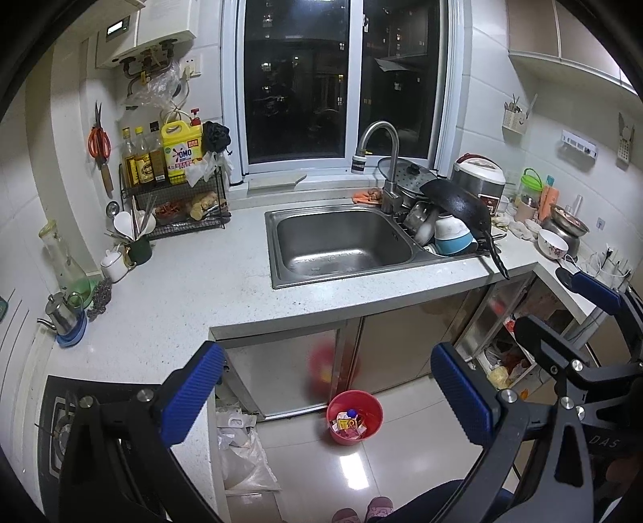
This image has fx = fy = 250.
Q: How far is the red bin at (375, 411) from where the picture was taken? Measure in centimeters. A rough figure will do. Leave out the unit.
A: 86
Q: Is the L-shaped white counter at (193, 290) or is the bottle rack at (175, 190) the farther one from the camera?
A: bottle rack
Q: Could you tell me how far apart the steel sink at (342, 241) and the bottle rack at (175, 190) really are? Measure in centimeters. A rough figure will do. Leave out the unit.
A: 68
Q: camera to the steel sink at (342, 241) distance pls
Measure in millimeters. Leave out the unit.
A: 970
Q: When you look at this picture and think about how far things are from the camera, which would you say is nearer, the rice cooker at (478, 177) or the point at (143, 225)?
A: point at (143, 225)
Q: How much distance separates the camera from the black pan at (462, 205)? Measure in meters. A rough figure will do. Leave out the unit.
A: 0.66
